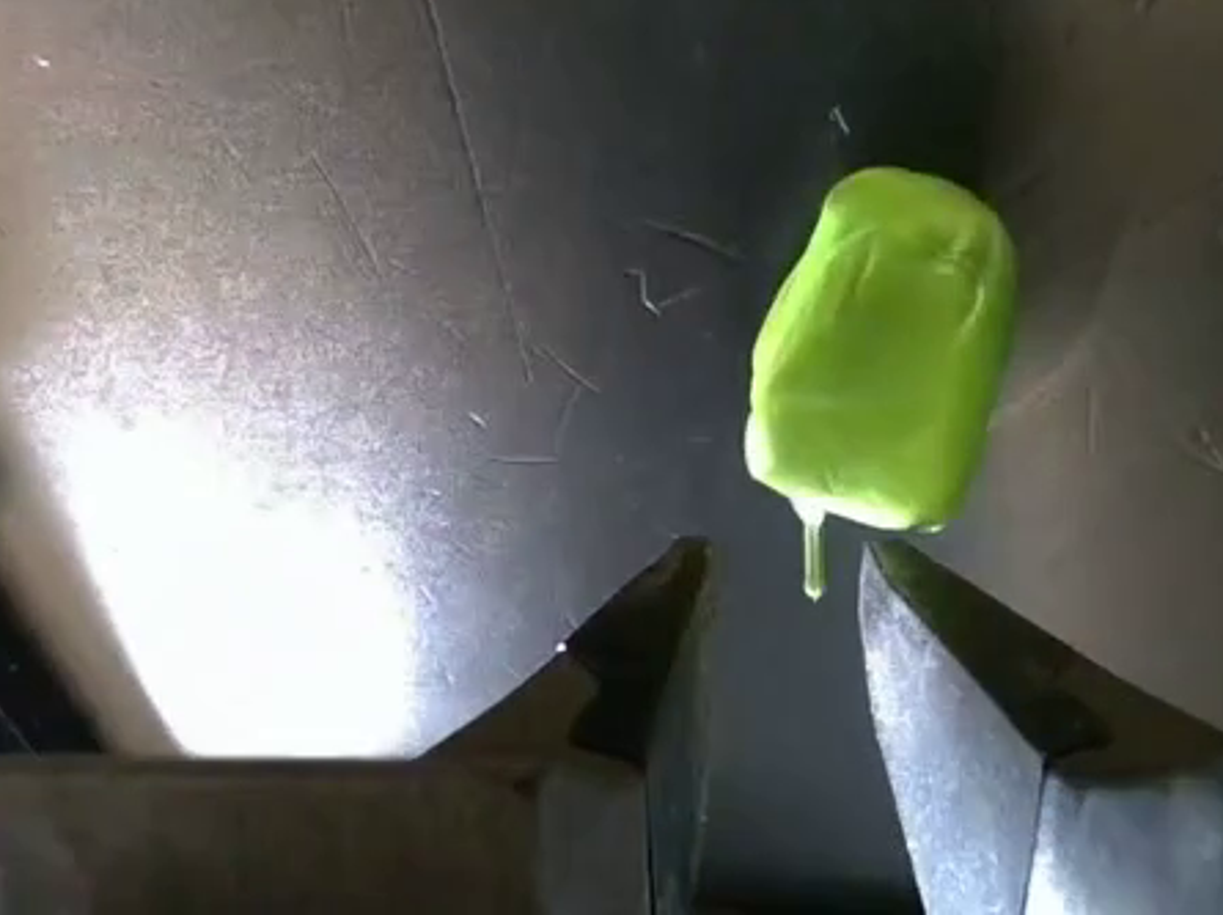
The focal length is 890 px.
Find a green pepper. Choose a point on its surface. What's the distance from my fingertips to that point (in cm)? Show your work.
Where the fingertips would meet: at (800, 583), depth ≈ 11.0 cm
Green pepper: at (886, 333), depth ≈ 9.3 cm
Ahead = object depth − fingertip depth = 9.3 − 11.0 = -1.7 cm
Right of the fingertips ≈ 0.7 cm
Down from the fingertips ≈ -2.9 cm
Straight-line distance = √(ahead² + right² + down²) = √((-1.7)² + 0.7² + (-2.9)²) = 3.4 cm
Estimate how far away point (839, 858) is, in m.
0.186
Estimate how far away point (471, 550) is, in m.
0.154
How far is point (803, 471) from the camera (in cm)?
10.2
